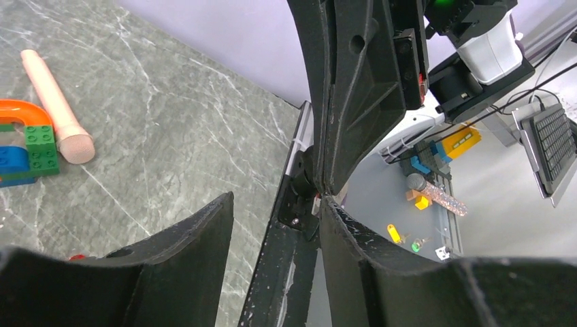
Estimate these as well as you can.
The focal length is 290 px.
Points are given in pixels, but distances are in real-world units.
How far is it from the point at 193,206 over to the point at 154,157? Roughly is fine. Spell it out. twelve centimetres
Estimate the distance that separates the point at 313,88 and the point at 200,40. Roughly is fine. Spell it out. seventy centimetres
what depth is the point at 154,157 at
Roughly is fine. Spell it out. fifty-five centimetres
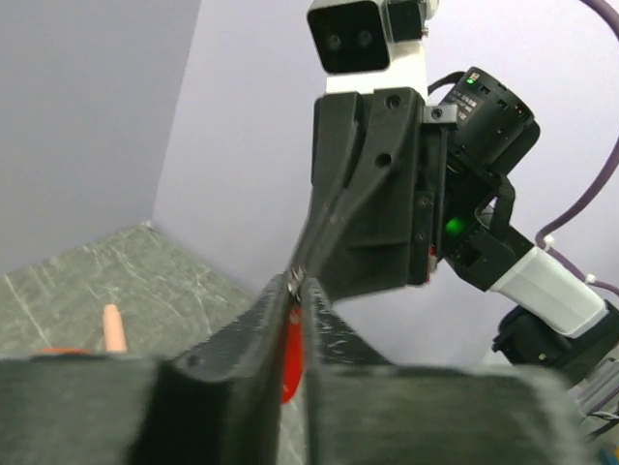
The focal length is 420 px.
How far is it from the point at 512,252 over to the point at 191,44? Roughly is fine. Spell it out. seventy-nine centimetres
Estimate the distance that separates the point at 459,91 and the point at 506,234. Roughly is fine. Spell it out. thirteen centimetres
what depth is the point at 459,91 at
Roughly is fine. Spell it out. twenty-eight centimetres
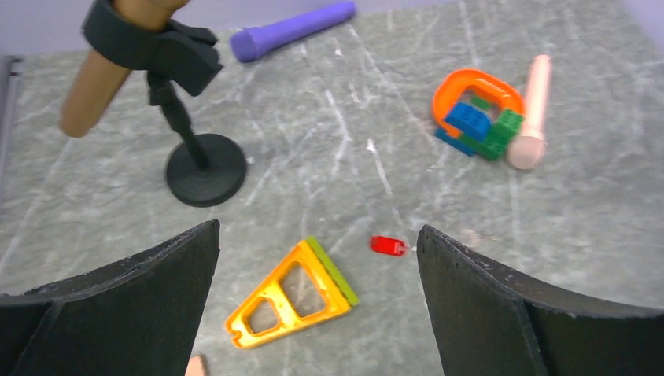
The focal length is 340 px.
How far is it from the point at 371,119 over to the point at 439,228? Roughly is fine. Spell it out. nineteen centimetres
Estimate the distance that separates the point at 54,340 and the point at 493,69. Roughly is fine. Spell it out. sixty-seven centimetres
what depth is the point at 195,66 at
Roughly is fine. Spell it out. twenty-nine centimetres
